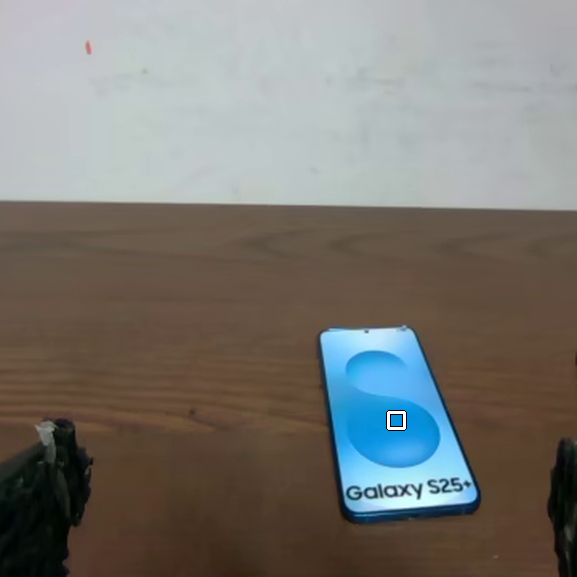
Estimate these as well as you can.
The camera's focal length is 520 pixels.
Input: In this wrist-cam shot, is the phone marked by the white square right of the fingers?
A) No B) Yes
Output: B
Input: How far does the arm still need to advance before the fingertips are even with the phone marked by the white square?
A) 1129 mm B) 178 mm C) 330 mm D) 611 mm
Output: B
